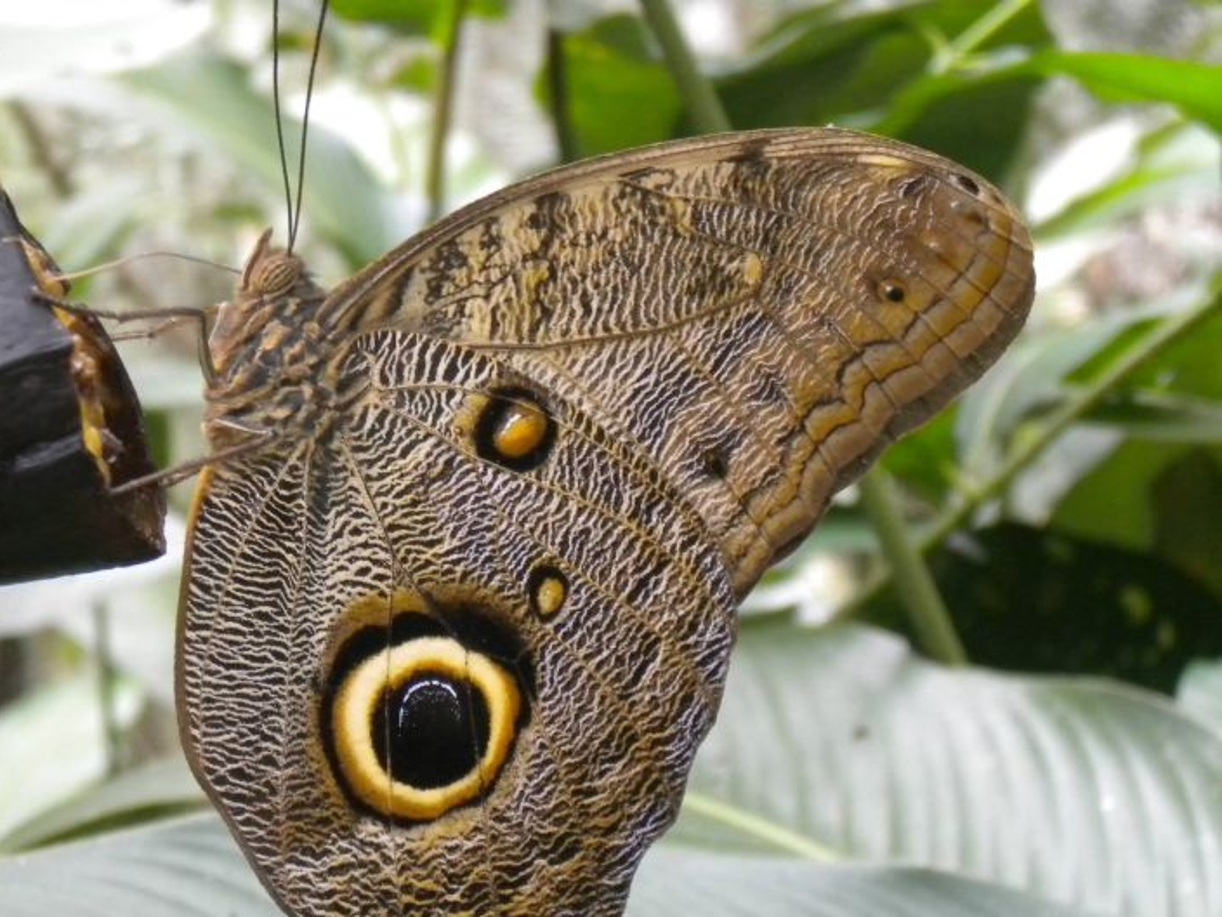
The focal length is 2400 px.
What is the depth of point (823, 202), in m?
0.231
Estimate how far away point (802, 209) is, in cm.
23.2
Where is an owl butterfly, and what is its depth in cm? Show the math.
Position in the image: (545, 518)
Edges: (261, 872), (865, 136)
Size in pixels = sqrt((865 - 261)**2 + (872 - 136)**2) = 952 px
Physical size ~ 9.2 cm
Depth = focal length * physical size / size in pixels = 2400 * 9.2 / 952 = 23.2 cm
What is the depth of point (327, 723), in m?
0.225
